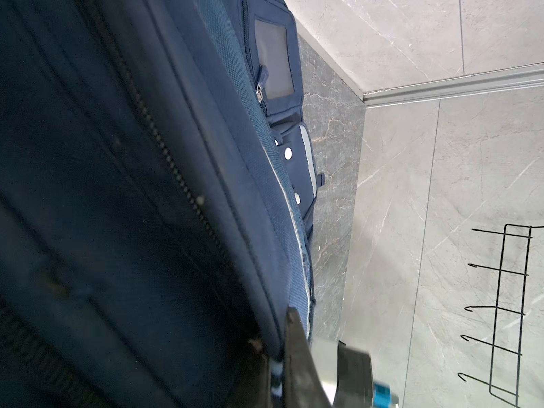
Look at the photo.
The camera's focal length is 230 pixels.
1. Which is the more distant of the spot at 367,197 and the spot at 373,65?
the spot at 367,197
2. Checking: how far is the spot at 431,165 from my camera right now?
59.0 cm
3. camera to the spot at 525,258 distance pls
47.6 cm
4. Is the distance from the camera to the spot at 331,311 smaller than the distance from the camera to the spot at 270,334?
no
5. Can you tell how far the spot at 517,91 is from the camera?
48.2 cm
